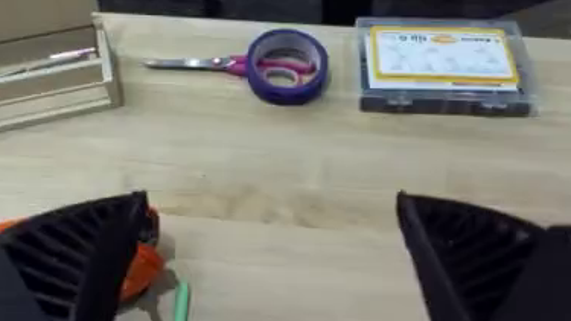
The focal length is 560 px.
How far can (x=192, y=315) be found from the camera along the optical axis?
1.589 feet

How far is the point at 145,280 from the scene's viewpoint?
1.544 ft

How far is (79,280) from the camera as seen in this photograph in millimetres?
138

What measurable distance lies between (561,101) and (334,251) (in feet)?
1.102

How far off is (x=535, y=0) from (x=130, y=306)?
89.09 inches

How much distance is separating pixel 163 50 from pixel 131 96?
0.287 ft

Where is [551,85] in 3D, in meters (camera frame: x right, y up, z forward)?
(0.314, 0.088, 0.667)

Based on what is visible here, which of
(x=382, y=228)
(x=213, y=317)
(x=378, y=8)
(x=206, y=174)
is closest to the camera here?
(x=213, y=317)

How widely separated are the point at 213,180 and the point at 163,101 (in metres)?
0.136

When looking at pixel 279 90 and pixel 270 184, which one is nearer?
pixel 270 184

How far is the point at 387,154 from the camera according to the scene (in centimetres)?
60.1

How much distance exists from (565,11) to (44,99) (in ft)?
6.355

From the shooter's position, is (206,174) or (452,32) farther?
(452,32)

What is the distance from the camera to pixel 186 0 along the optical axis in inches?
91.10

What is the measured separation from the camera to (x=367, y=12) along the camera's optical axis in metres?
1.715

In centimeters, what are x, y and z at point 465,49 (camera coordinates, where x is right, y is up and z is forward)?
(20.8, 13.0, 65.3)

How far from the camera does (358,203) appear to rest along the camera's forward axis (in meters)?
0.560

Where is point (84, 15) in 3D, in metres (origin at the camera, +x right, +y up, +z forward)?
(-0.243, 0.175, 0.662)

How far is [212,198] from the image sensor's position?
1.848 ft

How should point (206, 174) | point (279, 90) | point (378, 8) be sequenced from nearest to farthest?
point (206, 174), point (279, 90), point (378, 8)

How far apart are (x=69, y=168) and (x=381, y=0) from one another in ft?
6.287

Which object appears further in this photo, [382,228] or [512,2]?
[512,2]

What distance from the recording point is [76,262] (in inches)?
5.67
